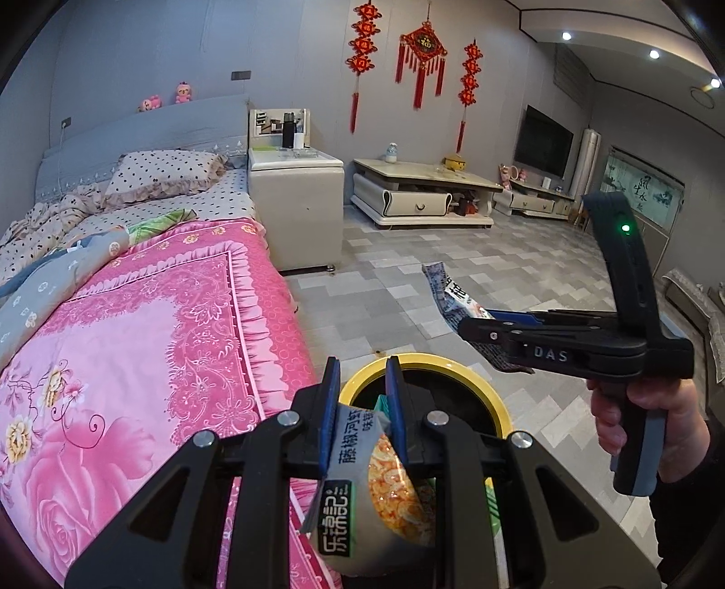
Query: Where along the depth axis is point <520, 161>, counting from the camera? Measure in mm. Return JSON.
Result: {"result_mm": 3051}
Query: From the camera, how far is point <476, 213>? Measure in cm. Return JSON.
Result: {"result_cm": 254}
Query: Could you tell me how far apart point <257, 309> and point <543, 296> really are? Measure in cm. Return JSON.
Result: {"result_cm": 181}
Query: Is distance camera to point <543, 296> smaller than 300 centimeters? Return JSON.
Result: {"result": true}
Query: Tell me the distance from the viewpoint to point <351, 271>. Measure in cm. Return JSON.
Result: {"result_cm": 158}
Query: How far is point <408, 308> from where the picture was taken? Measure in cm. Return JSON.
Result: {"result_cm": 135}
